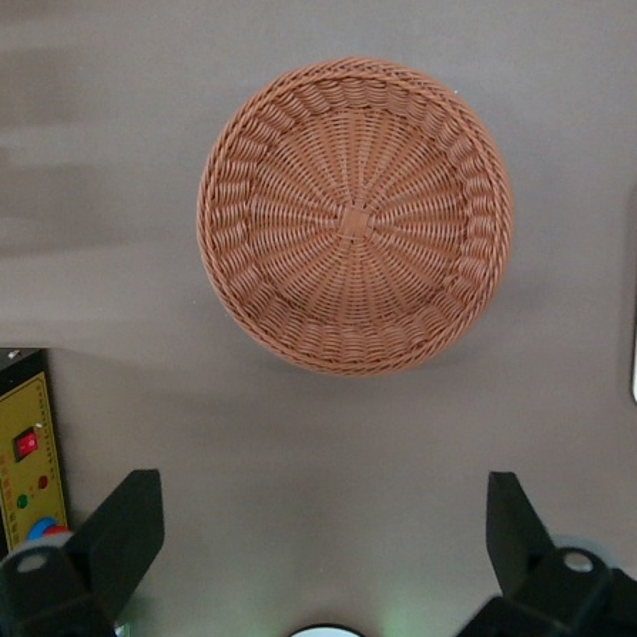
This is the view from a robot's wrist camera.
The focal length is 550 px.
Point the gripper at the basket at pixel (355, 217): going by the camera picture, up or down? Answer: Up.
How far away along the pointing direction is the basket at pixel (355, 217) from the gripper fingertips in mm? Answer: 405 millimeters.
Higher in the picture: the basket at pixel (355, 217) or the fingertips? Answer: The basket at pixel (355, 217).
